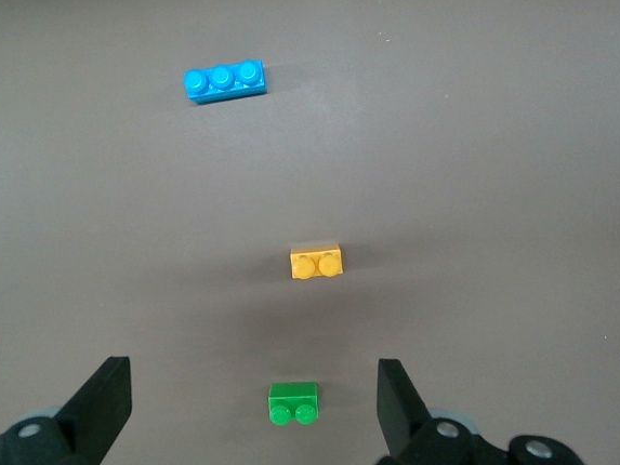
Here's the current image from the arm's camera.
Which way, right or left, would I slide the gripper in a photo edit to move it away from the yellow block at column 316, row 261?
left

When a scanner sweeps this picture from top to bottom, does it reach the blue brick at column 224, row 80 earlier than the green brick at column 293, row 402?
yes

